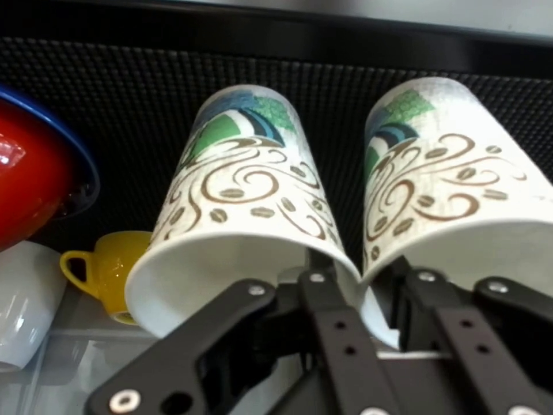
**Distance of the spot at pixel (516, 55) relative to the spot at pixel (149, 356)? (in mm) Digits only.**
206

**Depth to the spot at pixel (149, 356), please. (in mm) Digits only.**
93

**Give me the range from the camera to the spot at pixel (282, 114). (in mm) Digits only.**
199

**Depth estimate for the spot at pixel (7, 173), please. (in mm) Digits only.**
214

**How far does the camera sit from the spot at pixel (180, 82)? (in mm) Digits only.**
213

